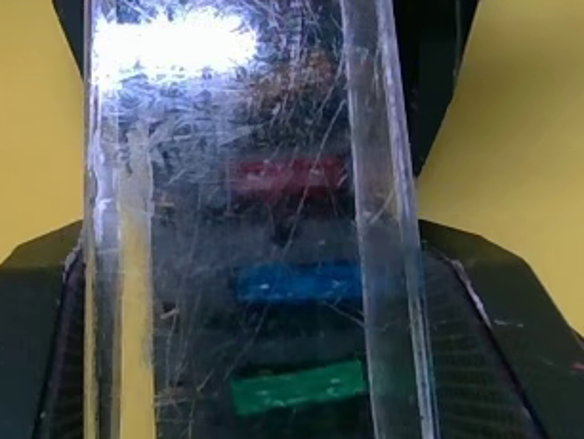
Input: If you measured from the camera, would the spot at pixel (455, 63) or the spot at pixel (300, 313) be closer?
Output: spot at pixel (300, 313)
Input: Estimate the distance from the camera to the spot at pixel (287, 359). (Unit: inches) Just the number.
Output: 3.6
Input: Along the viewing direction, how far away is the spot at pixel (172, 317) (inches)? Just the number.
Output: 3.5
